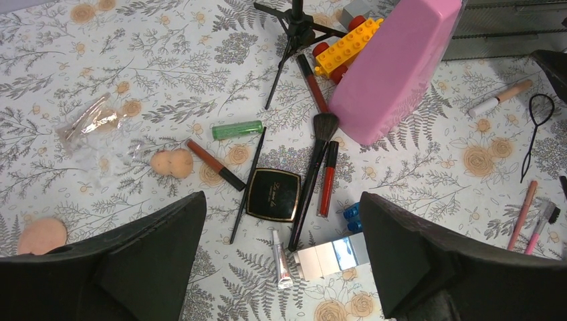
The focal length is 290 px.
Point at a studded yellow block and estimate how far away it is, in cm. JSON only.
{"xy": [339, 55], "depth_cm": 40.6}
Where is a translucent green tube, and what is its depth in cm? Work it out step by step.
Pixel: (229, 130)
Opposite edges: (213, 133), (262, 125)
Size in the image = sqrt((262 - 213)**2 + (133 - 125)**2) = 50 px
Real size ~ 6.8 cm
Distance from the camera = focal length * real size / size in the image = 290 * 6.8 / 50 = 39.4 cm
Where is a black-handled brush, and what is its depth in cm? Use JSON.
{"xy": [325, 120], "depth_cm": 39.5}
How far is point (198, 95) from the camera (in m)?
0.426
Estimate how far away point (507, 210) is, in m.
0.378
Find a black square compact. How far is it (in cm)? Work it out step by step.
Pixel: (274, 190)
Opposite edges: (269, 220), (277, 170)
Size in the image = sqrt((277 - 269)**2 + (220 - 170)**2) = 51 px
Real size ~ 6.5 cm
Distance from the camera = focal length * real size / size in the image = 290 * 6.5 / 51 = 37.0 cm
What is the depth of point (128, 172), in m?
0.395
